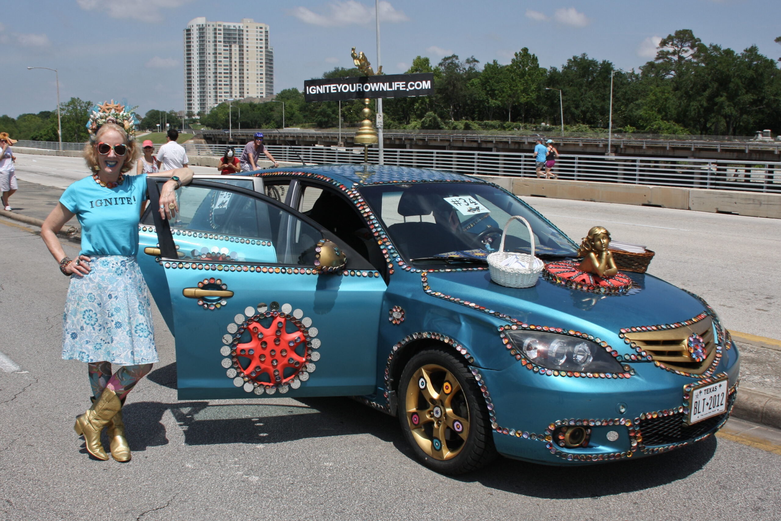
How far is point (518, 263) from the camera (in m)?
3.334
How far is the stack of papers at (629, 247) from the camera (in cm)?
414.8
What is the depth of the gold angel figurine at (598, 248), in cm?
351.2
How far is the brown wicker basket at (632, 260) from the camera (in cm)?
402.3
